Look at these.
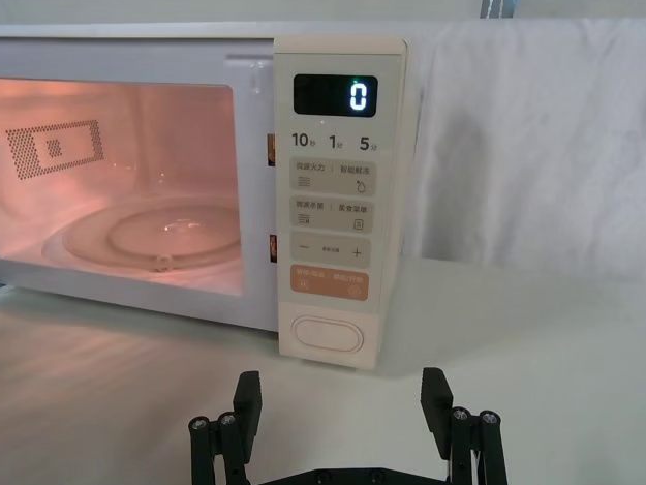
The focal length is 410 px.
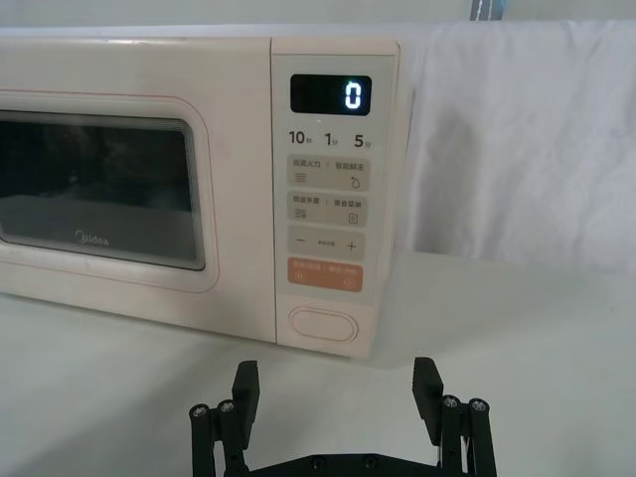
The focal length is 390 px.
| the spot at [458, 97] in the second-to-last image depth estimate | 55.2cm |
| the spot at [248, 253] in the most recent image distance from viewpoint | 31.0cm |
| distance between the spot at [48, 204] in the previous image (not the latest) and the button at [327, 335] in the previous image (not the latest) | 39.4cm |
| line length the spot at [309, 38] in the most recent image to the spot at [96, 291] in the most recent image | 29.4cm |
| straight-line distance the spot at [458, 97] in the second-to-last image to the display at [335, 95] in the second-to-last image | 36.5cm |
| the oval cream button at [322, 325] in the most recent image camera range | 31.9cm |
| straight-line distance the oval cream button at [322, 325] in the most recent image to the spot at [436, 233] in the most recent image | 36.7cm |
